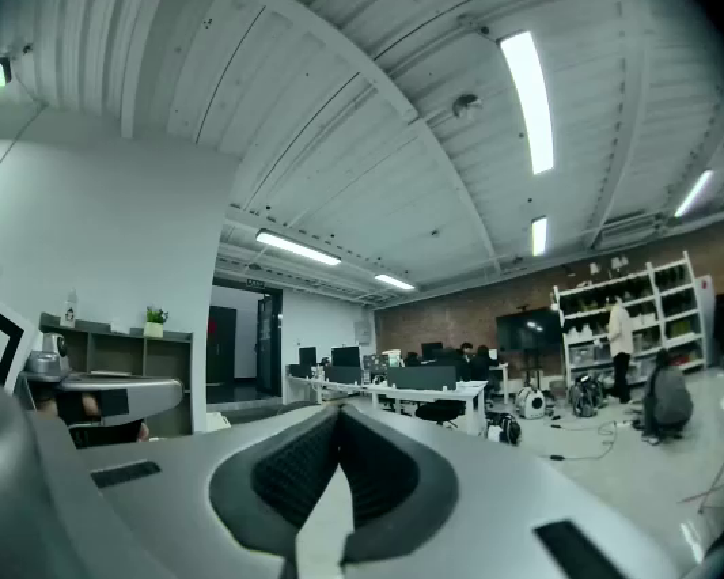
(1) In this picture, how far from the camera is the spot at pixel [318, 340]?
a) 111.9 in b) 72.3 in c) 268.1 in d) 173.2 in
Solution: d
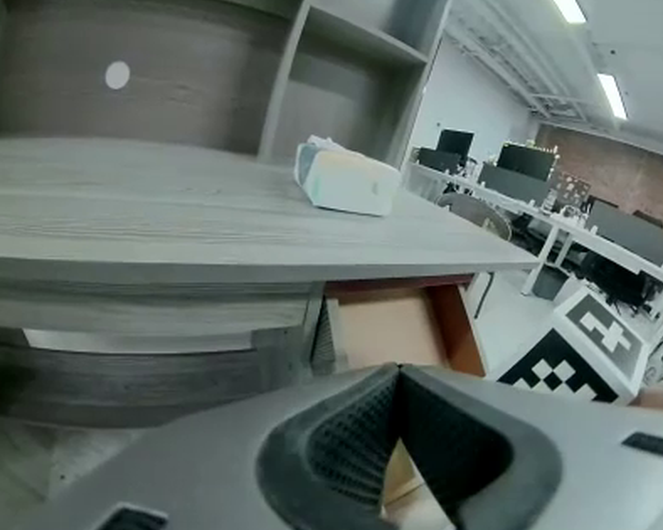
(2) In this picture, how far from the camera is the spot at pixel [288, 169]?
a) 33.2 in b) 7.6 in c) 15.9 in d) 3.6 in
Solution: c
